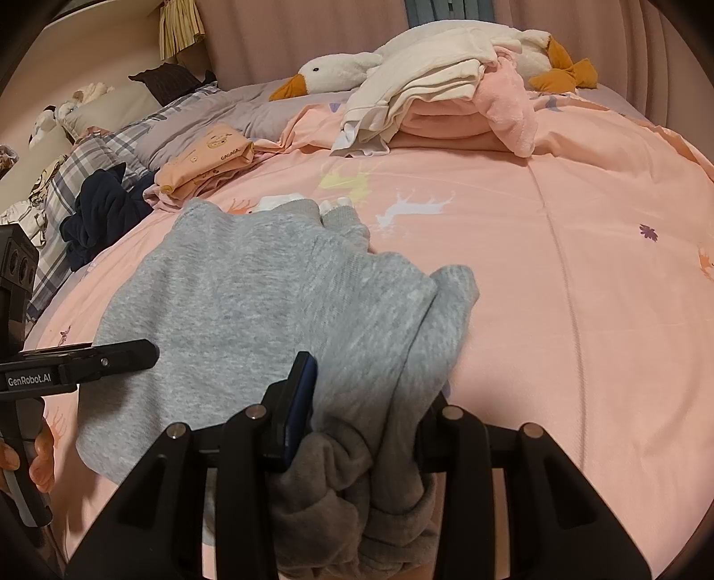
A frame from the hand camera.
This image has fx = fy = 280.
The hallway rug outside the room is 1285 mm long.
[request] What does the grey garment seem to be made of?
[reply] It seems to be made of soft knitted fabric, like cotton jersey.
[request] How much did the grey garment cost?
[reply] Can't tell from the photo.
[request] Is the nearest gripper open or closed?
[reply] Partly open, gripping fabric.
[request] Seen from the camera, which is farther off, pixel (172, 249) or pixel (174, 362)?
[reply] pixel (172, 249)
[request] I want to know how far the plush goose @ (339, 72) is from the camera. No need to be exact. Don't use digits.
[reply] five hundred sixty millimetres
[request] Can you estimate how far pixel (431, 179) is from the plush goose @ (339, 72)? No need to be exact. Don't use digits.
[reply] five hundred sixty-nine millimetres
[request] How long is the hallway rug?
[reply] 1285 mm
